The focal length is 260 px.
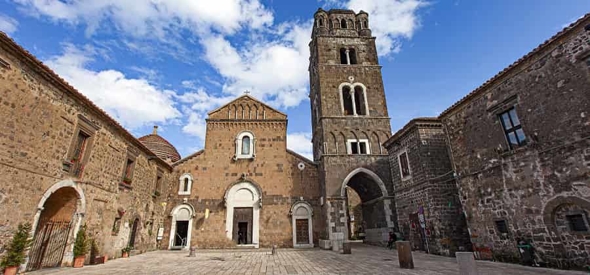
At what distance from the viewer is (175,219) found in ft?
64.1

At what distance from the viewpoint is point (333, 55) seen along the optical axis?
956 inches

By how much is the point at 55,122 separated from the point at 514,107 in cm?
1789

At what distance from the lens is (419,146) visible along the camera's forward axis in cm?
1500

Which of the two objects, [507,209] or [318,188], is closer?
[507,209]

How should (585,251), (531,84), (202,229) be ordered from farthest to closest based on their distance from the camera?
(202,229), (531,84), (585,251)

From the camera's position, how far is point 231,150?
21.6 meters

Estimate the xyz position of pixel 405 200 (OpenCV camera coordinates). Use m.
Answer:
(7.14, 4.05, 16.78)

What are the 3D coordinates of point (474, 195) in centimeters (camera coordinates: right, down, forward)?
(823, 266, 1192)

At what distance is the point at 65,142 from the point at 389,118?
2082 centimetres

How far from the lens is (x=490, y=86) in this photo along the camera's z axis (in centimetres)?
1125

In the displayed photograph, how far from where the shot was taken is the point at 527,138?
31.7 feet

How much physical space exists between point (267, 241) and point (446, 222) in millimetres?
11958

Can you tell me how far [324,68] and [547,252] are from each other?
18.8 metres

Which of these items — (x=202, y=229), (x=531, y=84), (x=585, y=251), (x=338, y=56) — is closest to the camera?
(x=585, y=251)

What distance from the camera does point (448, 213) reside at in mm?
13617

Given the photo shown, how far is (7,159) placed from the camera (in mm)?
8180

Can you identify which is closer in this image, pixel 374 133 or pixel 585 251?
pixel 585 251

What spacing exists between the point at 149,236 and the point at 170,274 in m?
10.4

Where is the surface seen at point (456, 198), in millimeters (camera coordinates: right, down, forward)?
(8605, 3264, 13828)

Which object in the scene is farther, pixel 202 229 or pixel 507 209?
pixel 202 229

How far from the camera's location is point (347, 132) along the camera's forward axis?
839 inches

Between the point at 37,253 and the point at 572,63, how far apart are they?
66.8ft
